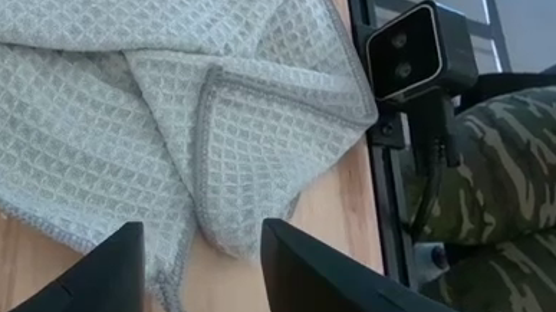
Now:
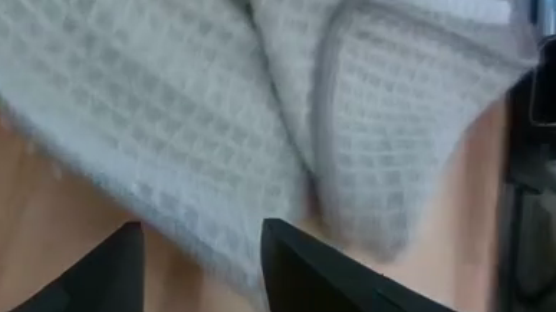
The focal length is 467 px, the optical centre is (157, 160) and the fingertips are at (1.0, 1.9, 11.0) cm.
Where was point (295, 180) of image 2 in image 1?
[187, 206]
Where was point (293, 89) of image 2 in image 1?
[175, 142]
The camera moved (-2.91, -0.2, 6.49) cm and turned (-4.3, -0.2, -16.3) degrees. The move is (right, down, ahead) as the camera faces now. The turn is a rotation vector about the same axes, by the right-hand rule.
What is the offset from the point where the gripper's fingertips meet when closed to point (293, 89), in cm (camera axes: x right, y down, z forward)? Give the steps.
Match in image 1: (175, 142)
Lens distortion: small
Corrected for the turn = (175, 142) rotated by (4.3, 0.2, 16.3) degrees = (186, 113)
Disparity in x = 186 - 293 = -107 px
Pixels from centre = 186 - 157 = 29 px
Depth = (focal length * move right - pixels from centre * move ahead) / disparity = (467 * (-2.91) - 29 * 6.49) / (-107) = (-1358.97 - 188.21) / (-107) = -1547.18 / (-107) = 14.5 cm
Right of the camera = (x - centre x) * depth / focal length = (293 - 157) * 14.5 / 467 = 4.2 cm
Down from the camera = (y - centre y) * depth / focal length = (89 - 160) * 14.5 / 467 = -2.2 cm
From the fingertips = (right, down, depth) - fingertips = (4.2, -2.2, 14.5) - (1.0, 1.9, 11.0) = (3.2, -4.1, 3.5) cm
Between the fingers? no
